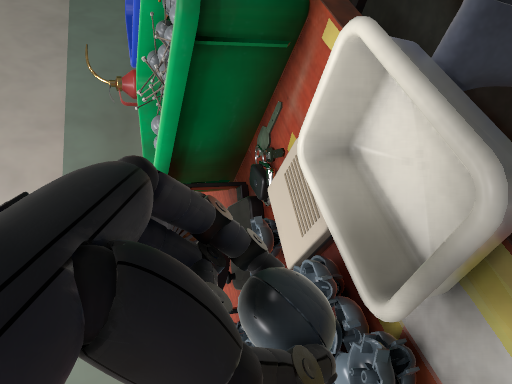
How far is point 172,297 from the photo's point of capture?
80mm

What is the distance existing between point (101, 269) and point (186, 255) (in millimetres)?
65

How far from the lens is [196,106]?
0.38 m

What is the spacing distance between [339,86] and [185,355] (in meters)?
0.19

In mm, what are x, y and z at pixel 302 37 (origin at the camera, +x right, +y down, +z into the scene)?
(38, -126, 340)

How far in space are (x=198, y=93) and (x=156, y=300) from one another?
310 mm

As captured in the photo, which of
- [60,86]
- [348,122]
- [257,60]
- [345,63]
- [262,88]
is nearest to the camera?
[345,63]

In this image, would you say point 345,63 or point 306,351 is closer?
point 306,351

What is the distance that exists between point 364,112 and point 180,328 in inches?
7.98

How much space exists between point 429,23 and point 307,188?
113.1 cm

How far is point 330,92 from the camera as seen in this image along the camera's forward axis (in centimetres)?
23.6

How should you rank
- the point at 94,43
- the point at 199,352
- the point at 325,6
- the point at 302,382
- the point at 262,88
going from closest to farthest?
the point at 199,352 → the point at 302,382 → the point at 325,6 → the point at 262,88 → the point at 94,43

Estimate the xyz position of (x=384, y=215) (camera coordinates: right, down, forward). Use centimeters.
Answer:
(7.3, 1.3, 23.7)

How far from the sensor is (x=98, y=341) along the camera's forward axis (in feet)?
0.25

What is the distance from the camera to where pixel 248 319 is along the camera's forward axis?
142 mm

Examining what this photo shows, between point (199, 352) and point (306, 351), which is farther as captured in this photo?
point (306, 351)

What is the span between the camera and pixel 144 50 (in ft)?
1.84

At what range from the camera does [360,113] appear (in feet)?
0.82

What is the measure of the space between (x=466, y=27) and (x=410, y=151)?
0.273ft

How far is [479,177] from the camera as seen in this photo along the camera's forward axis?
139mm

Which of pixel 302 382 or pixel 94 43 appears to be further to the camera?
pixel 94 43

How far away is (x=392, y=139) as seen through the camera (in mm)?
234

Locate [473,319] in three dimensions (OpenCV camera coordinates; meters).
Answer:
(0.100, 0.058, 0.192)
